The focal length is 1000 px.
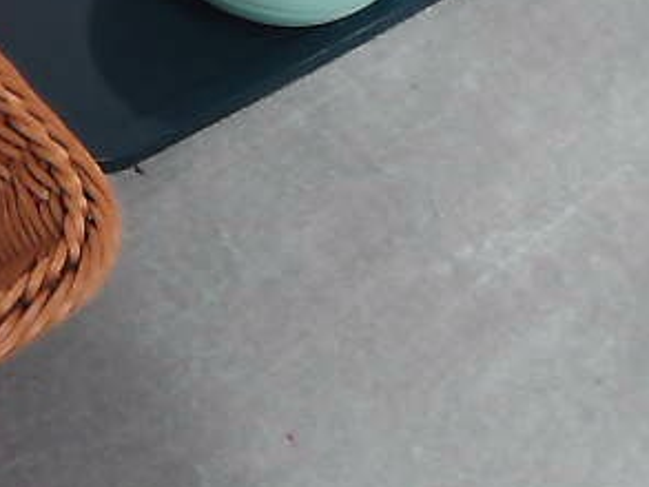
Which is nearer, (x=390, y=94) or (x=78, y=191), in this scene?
(x=78, y=191)

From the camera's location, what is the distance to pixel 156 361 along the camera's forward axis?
34.7 cm

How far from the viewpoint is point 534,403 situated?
0.372 metres

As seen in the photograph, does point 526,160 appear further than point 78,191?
Yes

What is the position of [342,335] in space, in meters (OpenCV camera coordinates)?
(0.006, 0.033, 0.367)

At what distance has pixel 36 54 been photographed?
38.6 centimetres

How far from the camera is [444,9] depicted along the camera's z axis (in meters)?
0.452

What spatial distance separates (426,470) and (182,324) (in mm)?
98

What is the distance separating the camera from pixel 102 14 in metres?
0.402

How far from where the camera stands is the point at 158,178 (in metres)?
0.379

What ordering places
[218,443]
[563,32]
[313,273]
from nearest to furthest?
[218,443] → [313,273] → [563,32]

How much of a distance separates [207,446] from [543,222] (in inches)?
6.53

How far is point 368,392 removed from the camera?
35.9 cm

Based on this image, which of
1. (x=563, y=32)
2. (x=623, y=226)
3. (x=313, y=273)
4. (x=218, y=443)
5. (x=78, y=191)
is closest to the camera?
(x=78, y=191)

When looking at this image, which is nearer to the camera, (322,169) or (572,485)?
(572,485)

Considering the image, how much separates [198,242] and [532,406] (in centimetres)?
13.7

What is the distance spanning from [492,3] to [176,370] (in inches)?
8.94

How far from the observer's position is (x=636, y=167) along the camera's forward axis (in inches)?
17.20

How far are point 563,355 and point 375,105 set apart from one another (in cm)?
12.8

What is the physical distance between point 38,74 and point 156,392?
4.88 inches

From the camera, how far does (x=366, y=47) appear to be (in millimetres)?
431

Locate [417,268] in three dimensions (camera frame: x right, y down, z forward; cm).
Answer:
(3.5, 1.0, 38.6)

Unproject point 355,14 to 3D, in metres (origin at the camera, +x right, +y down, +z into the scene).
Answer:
(0.014, -0.096, 0.431)
